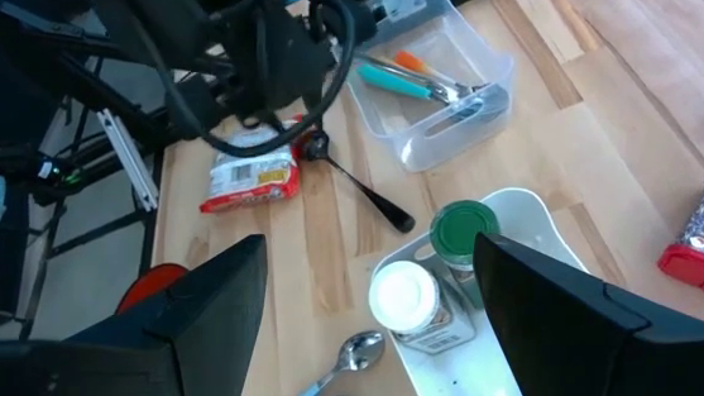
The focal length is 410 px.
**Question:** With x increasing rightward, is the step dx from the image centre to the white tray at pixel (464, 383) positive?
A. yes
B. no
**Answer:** A

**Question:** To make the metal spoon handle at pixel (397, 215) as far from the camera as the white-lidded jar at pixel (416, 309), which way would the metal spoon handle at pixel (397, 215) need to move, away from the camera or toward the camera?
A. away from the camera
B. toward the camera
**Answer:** B

